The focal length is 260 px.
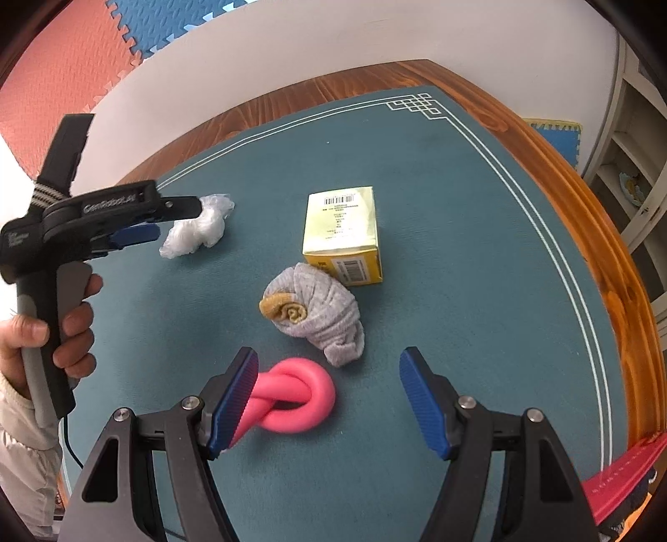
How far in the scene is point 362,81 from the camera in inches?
13.73

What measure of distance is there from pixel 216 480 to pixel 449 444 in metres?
0.180

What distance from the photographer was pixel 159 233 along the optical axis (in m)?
0.222

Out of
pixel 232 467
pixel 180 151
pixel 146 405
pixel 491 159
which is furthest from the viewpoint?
pixel 180 151

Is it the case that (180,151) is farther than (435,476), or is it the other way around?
(180,151)

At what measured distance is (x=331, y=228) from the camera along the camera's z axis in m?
0.153

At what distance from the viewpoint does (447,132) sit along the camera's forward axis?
236 mm

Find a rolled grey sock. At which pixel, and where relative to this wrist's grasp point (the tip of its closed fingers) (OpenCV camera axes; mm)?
(321, 313), offset (-5, -20, 12)

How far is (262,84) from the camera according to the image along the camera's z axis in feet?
1.336

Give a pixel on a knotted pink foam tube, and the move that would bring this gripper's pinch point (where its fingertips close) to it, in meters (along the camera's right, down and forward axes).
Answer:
(298, 400), offset (-0.019, 0.034, 0.013)

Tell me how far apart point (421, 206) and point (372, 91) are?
27.1 cm

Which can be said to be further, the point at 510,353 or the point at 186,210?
the point at 186,210

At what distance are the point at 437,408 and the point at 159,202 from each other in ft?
0.581

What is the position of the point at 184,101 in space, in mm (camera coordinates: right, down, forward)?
(-317, -403, 389)

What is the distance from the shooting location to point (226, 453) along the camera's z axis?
15.0 centimetres

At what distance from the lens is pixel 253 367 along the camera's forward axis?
0.350ft

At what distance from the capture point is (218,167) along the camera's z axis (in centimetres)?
31.1

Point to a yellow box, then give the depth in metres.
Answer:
[344,234], 0.149 metres

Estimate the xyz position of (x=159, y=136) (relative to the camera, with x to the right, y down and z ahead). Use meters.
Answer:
(-0.403, -0.354, 0.439)

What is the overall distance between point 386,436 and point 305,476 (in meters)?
0.060
